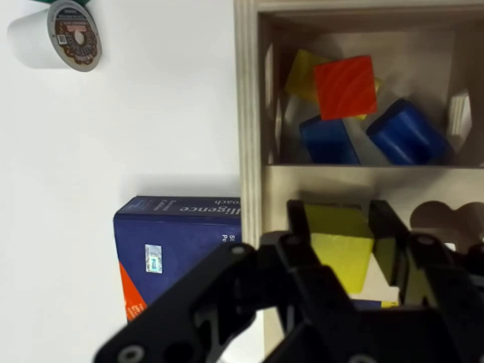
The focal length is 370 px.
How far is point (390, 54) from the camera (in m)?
0.268
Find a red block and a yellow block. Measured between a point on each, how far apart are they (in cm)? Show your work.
Red block: at (344, 77), depth ~ 19.3 cm
Yellow block: at (340, 232), depth ~ 15.3 cm
Difference across the image ~ 7.6 cm
Depth difference = 19.3 - 15.3 = 4.0 cm
Straight-line distance = sqrt(difference across the image**2 + depth difference**2) = sqrt(7.6**2 + 4.0**2) = 8.6 cm
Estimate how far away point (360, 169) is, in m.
0.181
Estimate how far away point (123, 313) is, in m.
0.384
